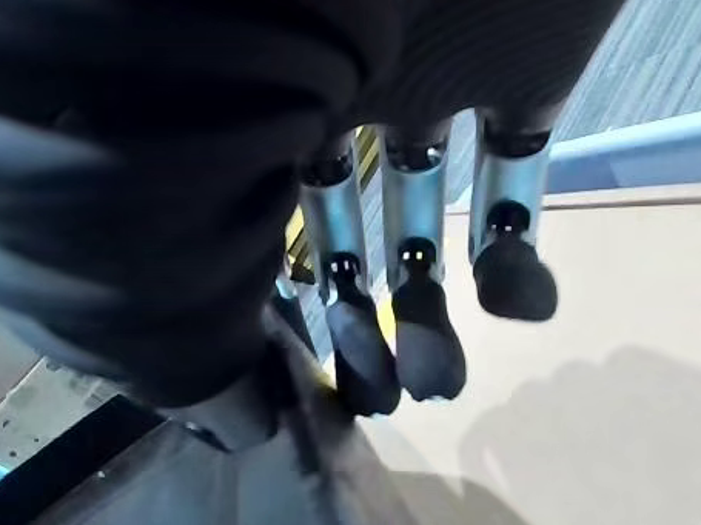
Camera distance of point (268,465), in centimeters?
Somewhere near 12.1 centimeters.
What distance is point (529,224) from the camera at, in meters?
Maybe 0.132 meters.
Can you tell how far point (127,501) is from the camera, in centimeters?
About 16.7 centimeters.
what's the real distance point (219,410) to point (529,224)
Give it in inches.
Estimated: 3.6 inches.
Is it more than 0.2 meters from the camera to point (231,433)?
Nope.
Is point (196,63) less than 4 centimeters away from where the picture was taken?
Nope.
